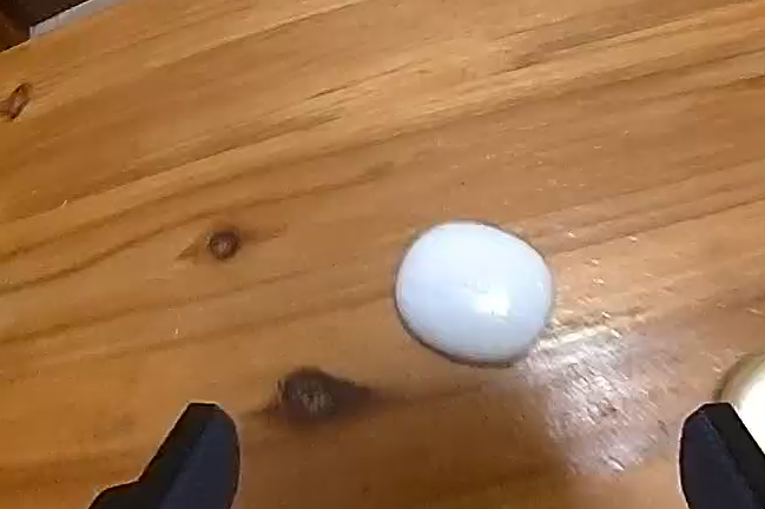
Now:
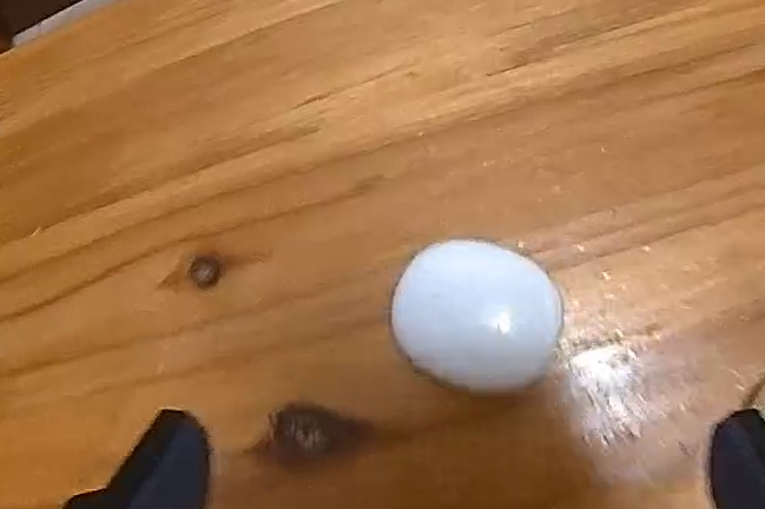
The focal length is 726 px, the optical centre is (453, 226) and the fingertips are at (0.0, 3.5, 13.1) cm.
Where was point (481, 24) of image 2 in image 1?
[488, 27]
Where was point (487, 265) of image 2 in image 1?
[486, 247]
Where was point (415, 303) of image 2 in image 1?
[417, 280]
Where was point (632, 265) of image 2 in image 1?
[620, 253]
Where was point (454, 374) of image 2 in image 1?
[451, 345]
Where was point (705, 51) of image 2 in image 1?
[698, 58]
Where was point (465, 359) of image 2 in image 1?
[461, 332]
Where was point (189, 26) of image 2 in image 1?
[212, 20]
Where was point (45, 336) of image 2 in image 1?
[66, 301]
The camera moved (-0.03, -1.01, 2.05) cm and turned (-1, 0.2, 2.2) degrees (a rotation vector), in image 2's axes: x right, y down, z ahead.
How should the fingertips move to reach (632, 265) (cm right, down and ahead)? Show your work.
Match in image 1: (620, 253)
Lens distortion: small
With the camera's turn undone = (620, 253) rotated by (1, -0.2, -2.2) degrees = (618, 234)
Disparity in y = 234 - 265 = -31 px
Pixels from centre = 234 - 226 = 8 px
Depth = (focal length * move down - pixels from centre * move ahead) / disparity = (726 * (-1.01) - 8 * 2.05) / (-31) = (-733.26 - 16.4) / (-31) = -749.66 / (-31) = 24.2 cm
Right of the camera = (x - centre x) * depth / focal length = (632 - 453) * 24.2 / 726 = 6.0 cm
Down from the camera = (y - centre y) * depth / focal length = (265 - 226) * 24.2 / 726 = 1.3 cm
Offset = (right, down, depth) - fingertips = (6.0, 1.3, 24.2) - (0.0, 3.5, 13.1) = (6.0, -2.2, 11.1) cm
Would closing now pinch that exact spot? no
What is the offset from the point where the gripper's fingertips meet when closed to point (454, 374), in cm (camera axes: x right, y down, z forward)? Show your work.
Match in image 1: (451, 345)
Lens distortion: small
With the camera's turn undone = (451, 345) rotated by (1, -0.2, -2.2) degrees = (453, 332)
Disparity in y = 332 - 374 = -42 px
Pixels from centre = 332 - 226 = 106 px
Depth = (focal length * move down - pixels from centre * move ahead) / disparity = (726 * (-1.01) - 106 * 2.05) / (-42) = (-733.26 - 217.3) / (-42) = -950.56 / (-42) = 22.6 cm
Right of the camera = (x - centre x) * depth / focal length = (454 - 453) * 22.6 / 726 = 0.0 cm
Down from the camera = (y - centre y) * depth / focal length = (374 - 226) * 22.6 / 726 = 4.6 cm
Offset = (right, down, depth) - fingertips = (0.0, 4.6, 22.6) - (0.0, 3.5, 13.1) = (0.0, 1.1, 9.5) cm
Would closing now pinch that exact spot? no
